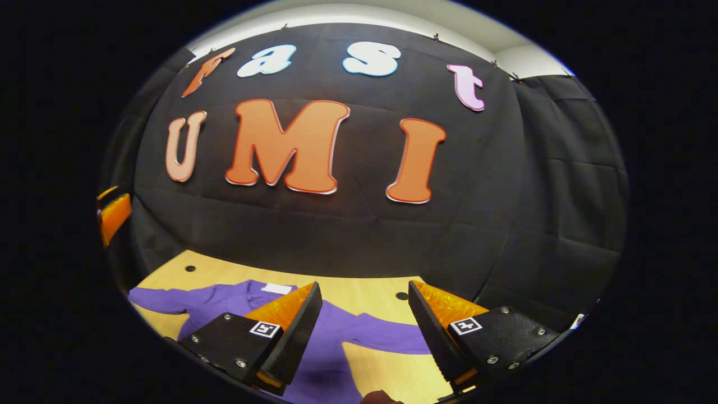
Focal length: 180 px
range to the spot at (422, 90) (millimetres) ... 422
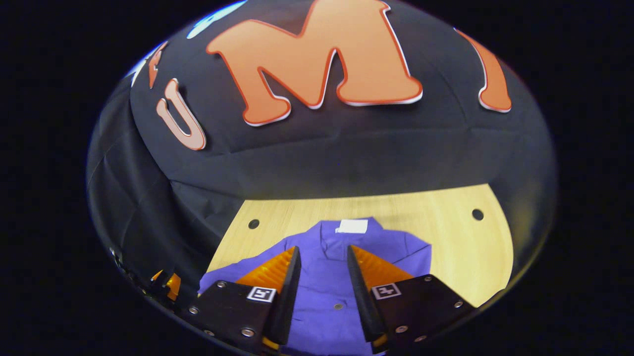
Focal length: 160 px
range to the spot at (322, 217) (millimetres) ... 548
